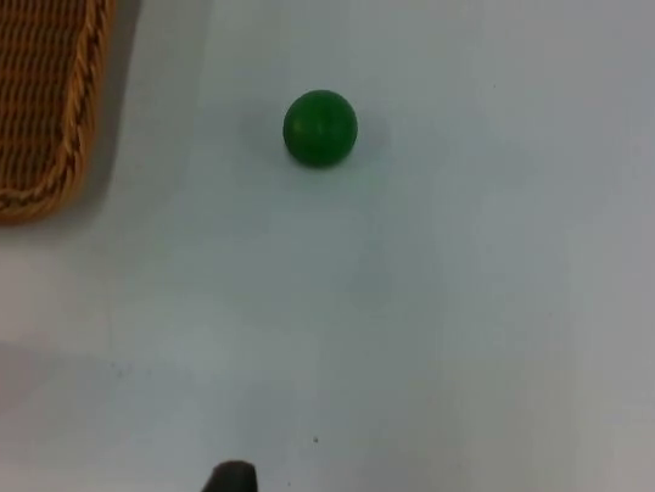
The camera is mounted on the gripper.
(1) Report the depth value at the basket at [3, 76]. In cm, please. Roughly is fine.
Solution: 47 cm.
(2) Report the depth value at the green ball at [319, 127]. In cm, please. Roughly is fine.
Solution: 43 cm.
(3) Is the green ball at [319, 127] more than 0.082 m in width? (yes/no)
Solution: No.
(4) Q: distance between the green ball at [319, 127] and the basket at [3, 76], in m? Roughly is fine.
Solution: 0.21 m.
